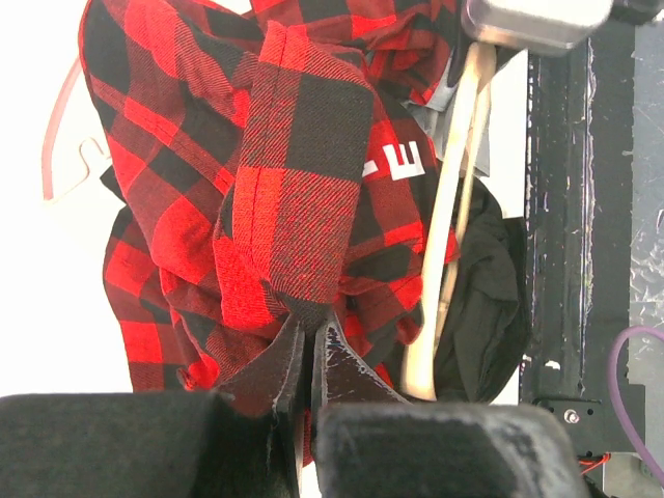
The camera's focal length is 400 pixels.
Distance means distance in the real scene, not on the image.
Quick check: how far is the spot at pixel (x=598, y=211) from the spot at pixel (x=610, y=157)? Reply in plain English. That's roughly 58 mm.
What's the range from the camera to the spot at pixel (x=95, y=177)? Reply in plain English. That's 374 mm.
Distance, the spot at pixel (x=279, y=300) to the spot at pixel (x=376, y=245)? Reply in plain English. Looks like 143 mm.
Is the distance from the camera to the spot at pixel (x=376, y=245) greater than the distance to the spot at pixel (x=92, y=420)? Yep
